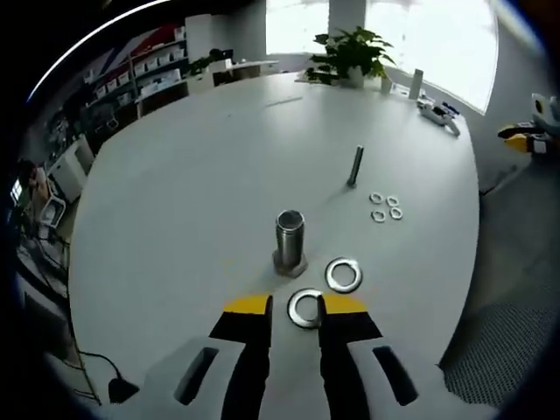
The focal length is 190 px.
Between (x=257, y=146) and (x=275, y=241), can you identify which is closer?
(x=275, y=241)

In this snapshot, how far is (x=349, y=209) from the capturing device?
216 millimetres

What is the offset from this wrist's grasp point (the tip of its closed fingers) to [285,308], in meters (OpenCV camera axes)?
(-0.003, 0.031, 0.019)

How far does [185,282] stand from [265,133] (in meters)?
0.303

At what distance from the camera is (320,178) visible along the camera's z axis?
0.824 feet

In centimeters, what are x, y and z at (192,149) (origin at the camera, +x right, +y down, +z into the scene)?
(-19.9, -12.8, 31.8)

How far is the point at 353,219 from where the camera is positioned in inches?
8.11

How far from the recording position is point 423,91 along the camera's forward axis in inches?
37.72

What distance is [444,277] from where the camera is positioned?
150 millimetres

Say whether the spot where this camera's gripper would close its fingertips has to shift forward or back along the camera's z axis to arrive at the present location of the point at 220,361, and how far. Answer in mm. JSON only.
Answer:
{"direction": "back", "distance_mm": 78}

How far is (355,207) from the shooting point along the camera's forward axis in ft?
0.713

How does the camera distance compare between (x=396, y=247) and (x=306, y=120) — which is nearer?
(x=396, y=247)

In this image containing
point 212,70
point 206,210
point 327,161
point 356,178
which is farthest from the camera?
point 212,70

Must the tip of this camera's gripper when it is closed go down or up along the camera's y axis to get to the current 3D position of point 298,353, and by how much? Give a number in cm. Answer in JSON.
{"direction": "down", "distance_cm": 6.3}

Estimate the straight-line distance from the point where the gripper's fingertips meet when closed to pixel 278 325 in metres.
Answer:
0.045

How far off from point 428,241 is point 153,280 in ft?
1.059

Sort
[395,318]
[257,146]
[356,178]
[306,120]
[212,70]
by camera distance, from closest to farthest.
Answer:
[395,318] → [356,178] → [257,146] → [306,120] → [212,70]

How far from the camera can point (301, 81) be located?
0.755m

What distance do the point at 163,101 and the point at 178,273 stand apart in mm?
4884

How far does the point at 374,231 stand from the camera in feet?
0.639

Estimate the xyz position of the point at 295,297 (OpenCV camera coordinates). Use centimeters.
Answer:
(0.3, 7.3, 14.9)

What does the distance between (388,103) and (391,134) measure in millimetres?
383

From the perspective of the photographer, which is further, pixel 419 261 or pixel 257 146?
pixel 257 146

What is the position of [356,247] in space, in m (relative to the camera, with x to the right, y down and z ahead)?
(0.067, 0.036, 0.183)

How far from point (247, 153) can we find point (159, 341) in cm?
29.5

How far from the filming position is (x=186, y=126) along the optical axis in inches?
16.09

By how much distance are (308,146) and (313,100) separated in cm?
32.5
